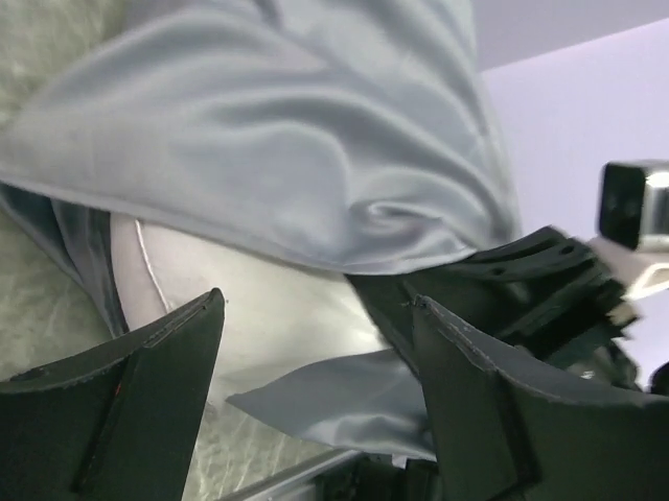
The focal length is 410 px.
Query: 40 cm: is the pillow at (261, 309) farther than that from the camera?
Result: No.
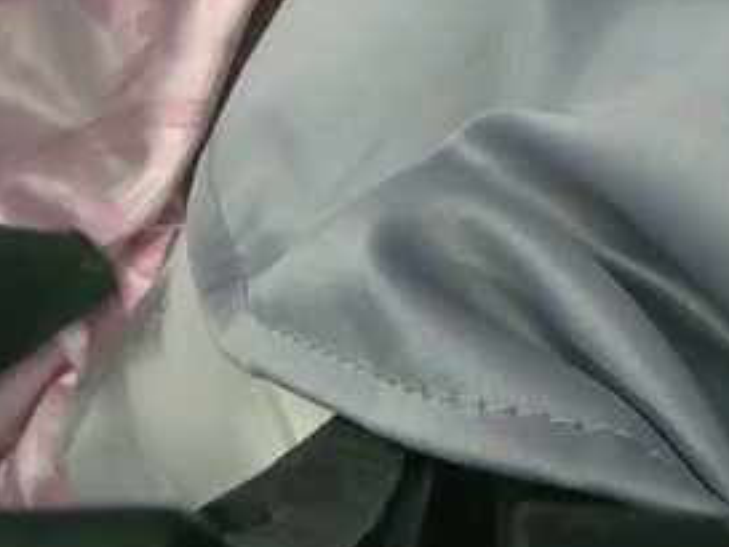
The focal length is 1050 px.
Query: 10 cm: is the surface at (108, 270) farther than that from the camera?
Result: Yes.
